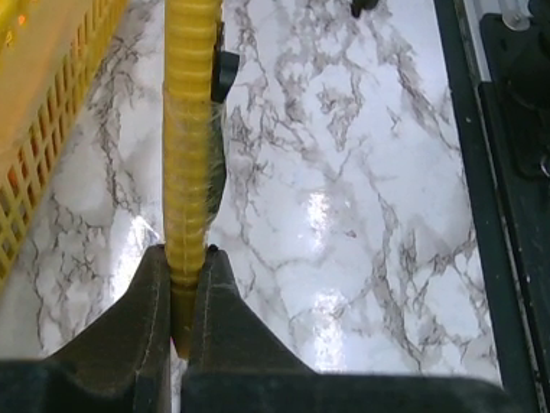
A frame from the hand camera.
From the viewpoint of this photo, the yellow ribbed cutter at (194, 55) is 97 millimeters away.
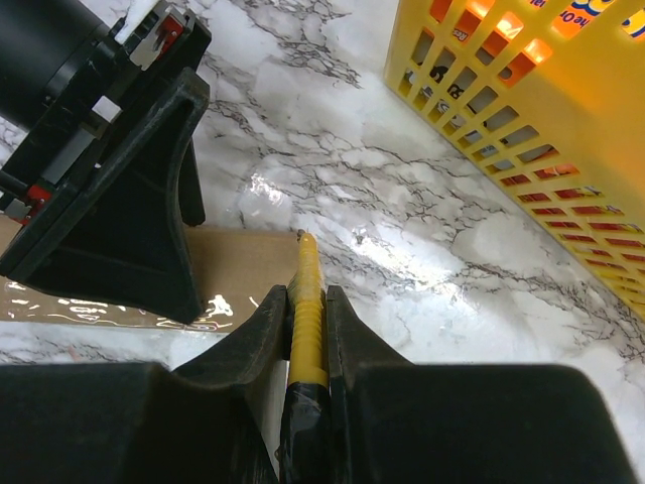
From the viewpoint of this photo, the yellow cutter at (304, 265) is 152 millimeters away.
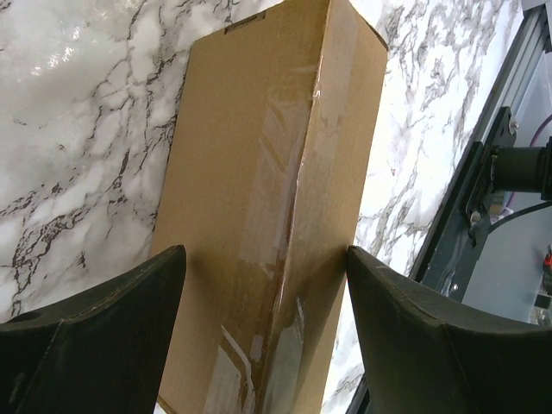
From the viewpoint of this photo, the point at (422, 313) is 76 millimeters away.
